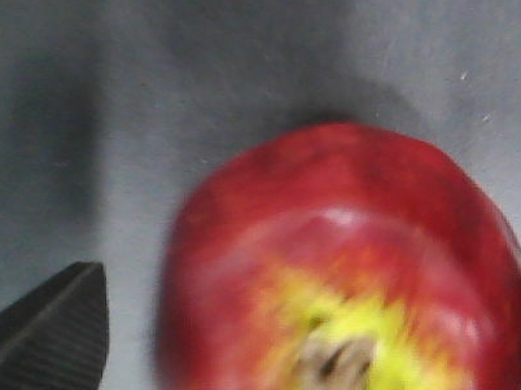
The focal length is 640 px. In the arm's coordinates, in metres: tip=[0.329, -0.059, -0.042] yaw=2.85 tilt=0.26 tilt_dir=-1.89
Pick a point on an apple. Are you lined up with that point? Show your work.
Apple: pixel (346, 315)
Where the gripper would land: (331, 312)
Gap right in the image ≈ 0.001 m
Gap up in the image ≈ 0.006 m
Image right, in the arm's axes = (cos(yaw), sin(yaw)) = (cos(2.85), sin(2.85)) = (-0.958, 0.287)
Image up, in the arm's axes = (-sin(yaw), cos(yaw)) = (-0.287, -0.958)
Move = gap right × image right + gap up × image up = 0.001 × (-0.958, 0.287) + 0.006 × (-0.287, -0.958) = (-0.003, -0.005) m
Goal = tip + move = (0.329, -0.059) + (-0.003, -0.005) = (0.326, -0.064) m
Distance to move = √((-0.003)² + (-0.005)²) = 0.006 m
Lined up (within 0.02 m)? 0.006 < 0.02, so yes
